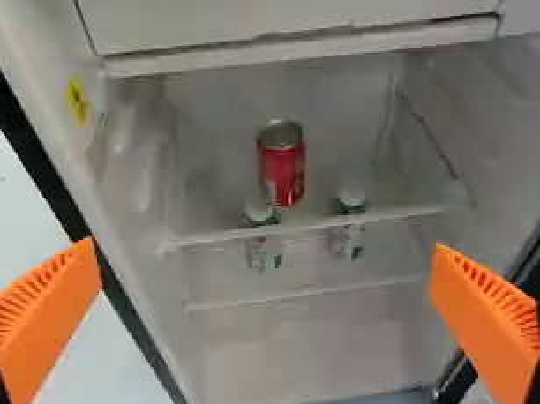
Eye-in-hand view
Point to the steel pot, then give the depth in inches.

I can't spot any steel pot.

